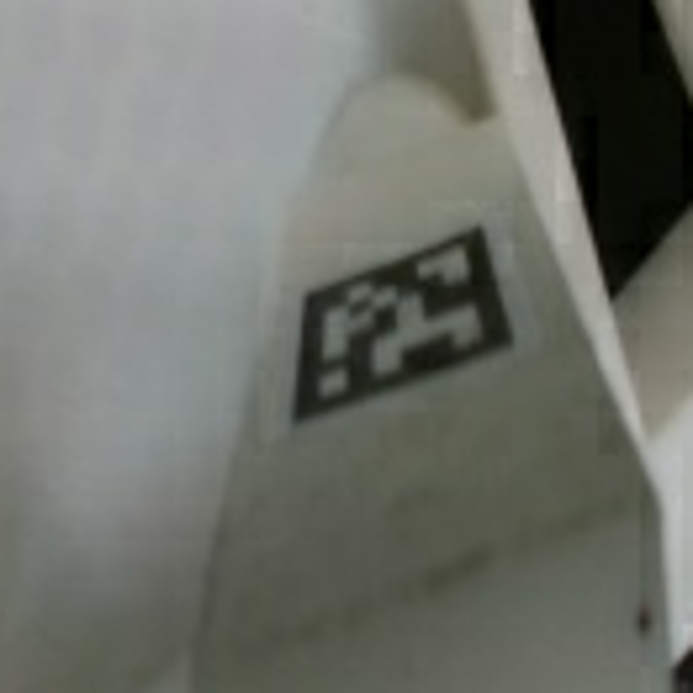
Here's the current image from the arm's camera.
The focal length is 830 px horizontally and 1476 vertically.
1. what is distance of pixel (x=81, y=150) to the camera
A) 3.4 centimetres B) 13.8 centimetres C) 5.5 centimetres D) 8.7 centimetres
B
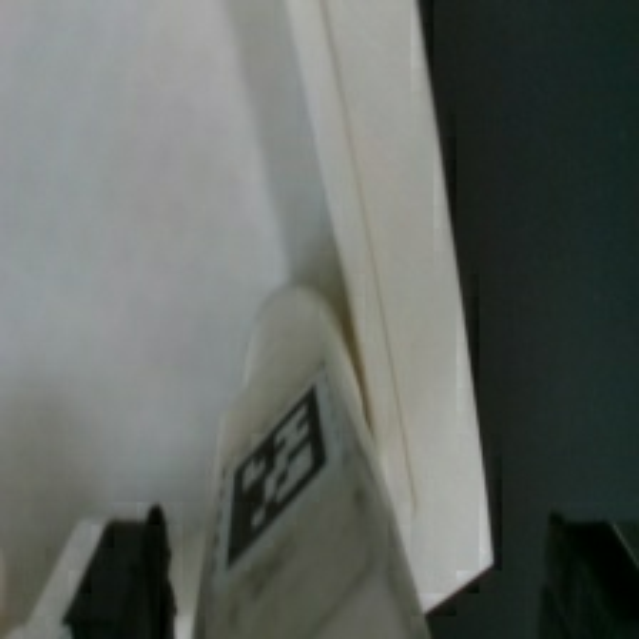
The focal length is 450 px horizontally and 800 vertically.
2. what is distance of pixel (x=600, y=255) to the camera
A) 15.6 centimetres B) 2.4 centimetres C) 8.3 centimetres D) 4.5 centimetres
A
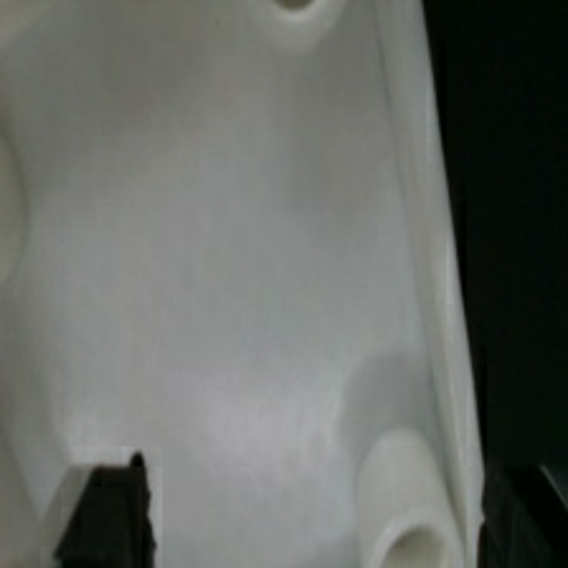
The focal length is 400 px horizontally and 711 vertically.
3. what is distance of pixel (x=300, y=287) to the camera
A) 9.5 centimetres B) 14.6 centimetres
B
